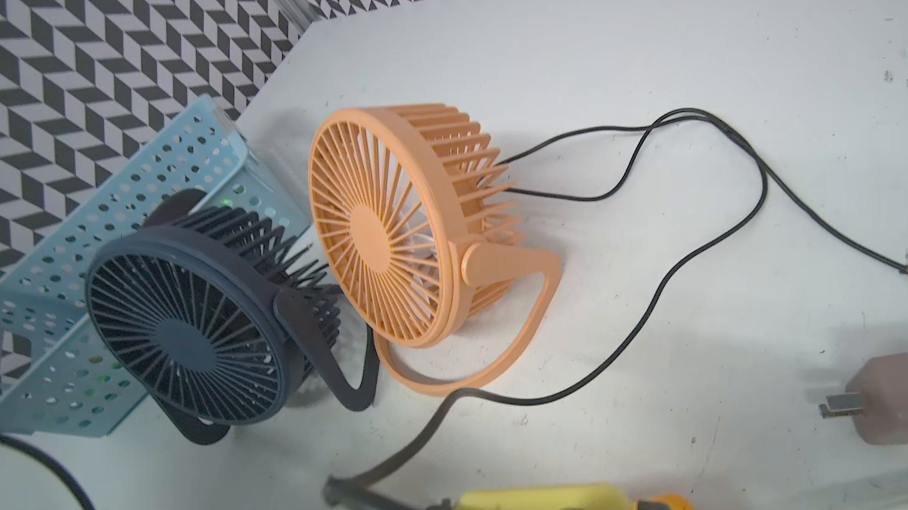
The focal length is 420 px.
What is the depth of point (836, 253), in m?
0.228
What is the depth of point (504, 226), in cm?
22.8
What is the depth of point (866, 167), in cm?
24.5
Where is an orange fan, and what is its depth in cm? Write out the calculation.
Location: (402, 233)
Edges: (358, 108), (504, 370)
Apparent size = √((504 − 358)² + (370 − 108)²) = 300 px
Actual size ≈ 16.0 cm
Distance from the camera = focal length × actual size ÷ apparent size = 420 × 16.0 ÷ 300 = 22.4 cm
